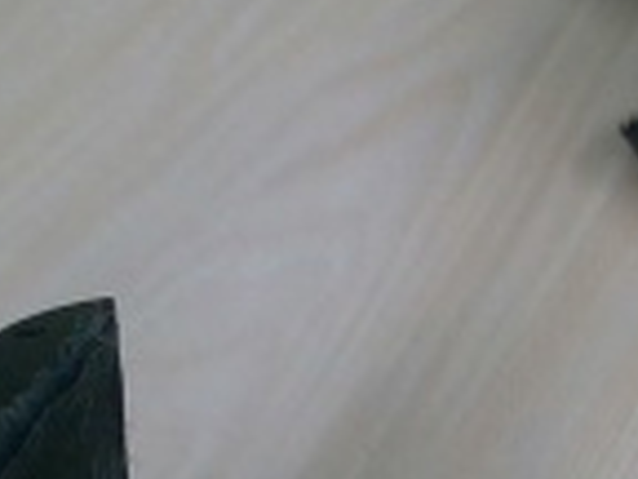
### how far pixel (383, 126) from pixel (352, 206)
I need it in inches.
1.1 inches

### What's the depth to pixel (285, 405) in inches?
8.3 inches

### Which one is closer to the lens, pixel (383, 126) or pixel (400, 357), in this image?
Pixel (400, 357)

